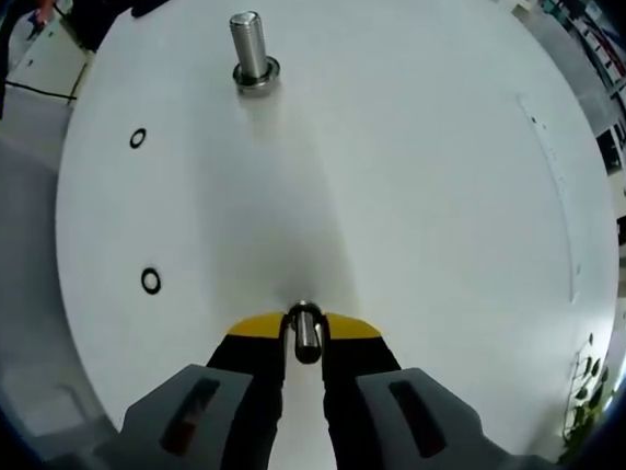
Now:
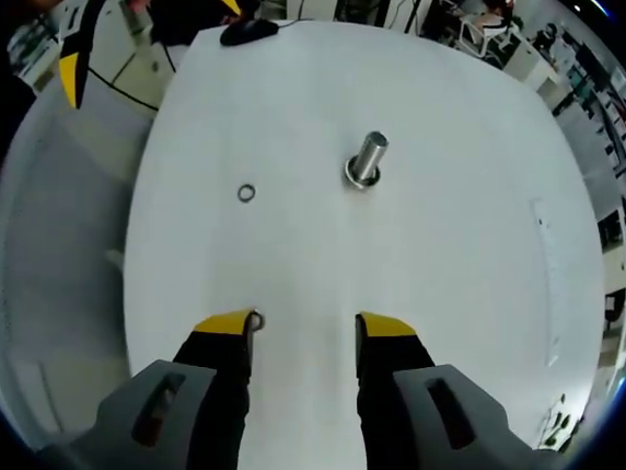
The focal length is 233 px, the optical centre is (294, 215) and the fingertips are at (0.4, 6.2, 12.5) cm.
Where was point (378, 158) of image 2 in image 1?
[259, 42]
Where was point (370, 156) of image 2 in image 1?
[247, 43]
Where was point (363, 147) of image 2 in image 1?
[234, 35]
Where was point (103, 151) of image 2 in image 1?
[45, 151]
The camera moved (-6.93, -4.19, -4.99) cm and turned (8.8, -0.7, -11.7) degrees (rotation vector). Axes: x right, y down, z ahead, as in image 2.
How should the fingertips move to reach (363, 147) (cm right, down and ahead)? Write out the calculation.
Same point in image 1: (234, 35)
Lens distortion: too large to triangulate
Depth ≈ 17.6 cm
Right of the camera ≈ 5.6 cm
Down from the camera ≈ -5.5 cm
Offset = (right, down, depth) - fingertips = (5.6, -5.5, 17.6) - (0.4, 6.2, 12.5) = (5.2, -11.7, 5.1) cm
Would closing now pinch that exact spot? no
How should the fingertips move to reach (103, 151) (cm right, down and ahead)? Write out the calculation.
Same point in image 1: (45, 151)
Lens distortion: too large to triangulate
Depth ≈ 19.3 cm
Right of the camera ≈ -22.0 cm
Down from the camera ≈ -7.3 cm
Offset = (right, down, depth) - fingertips = (-22.0, -7.3, 19.3) - (0.4, 6.2, 12.5) = (-22.4, -13.5, 6.8) cm
Would closing now pinch that exact spot? no
